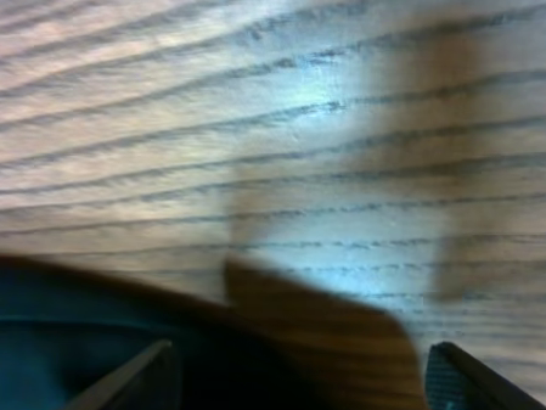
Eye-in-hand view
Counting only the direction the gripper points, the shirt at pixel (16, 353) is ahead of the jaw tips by 3 centimeters.
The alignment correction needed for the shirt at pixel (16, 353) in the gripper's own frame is 10 centimeters left and 3 centimeters down.
